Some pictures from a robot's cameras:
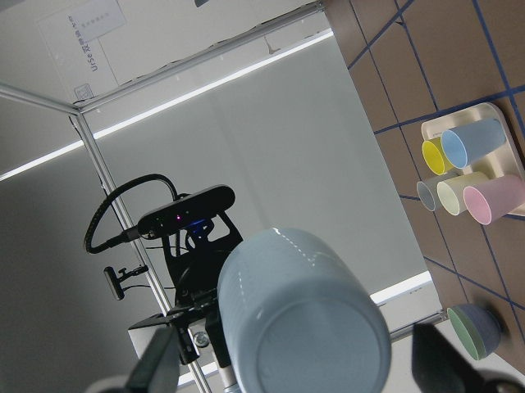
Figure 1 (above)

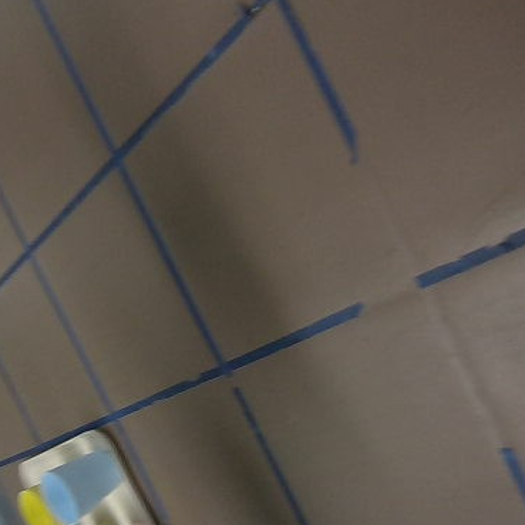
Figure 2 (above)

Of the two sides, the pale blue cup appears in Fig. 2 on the left.
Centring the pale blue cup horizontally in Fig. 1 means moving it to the left.
